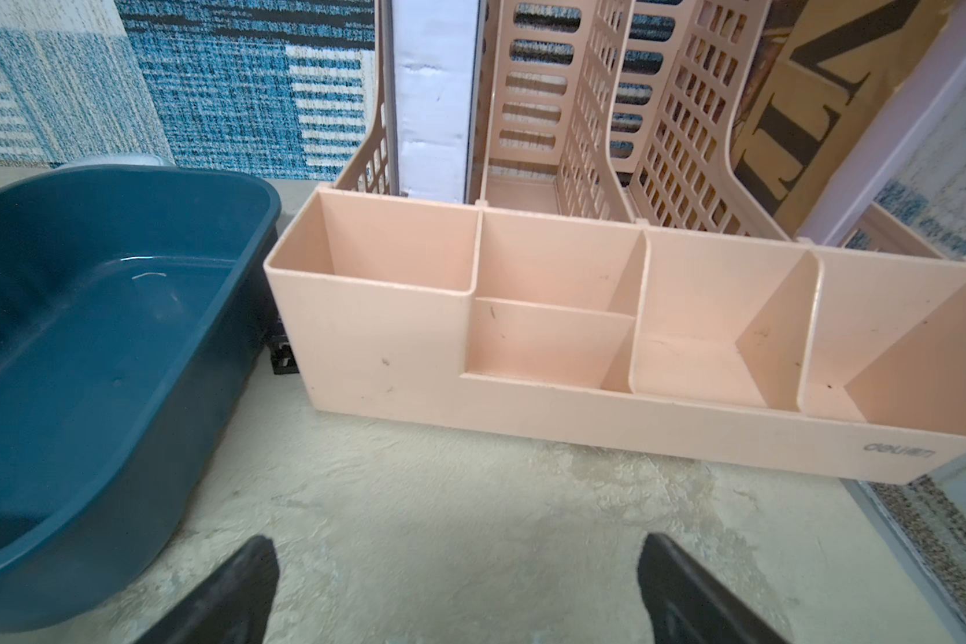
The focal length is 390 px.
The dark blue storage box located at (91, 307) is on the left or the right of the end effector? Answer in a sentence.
From the hand's current position, the dark blue storage box is to the left.
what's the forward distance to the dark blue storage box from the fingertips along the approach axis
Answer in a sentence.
The along-axis distance from the fingertips to the dark blue storage box works out to 6.9 inches.
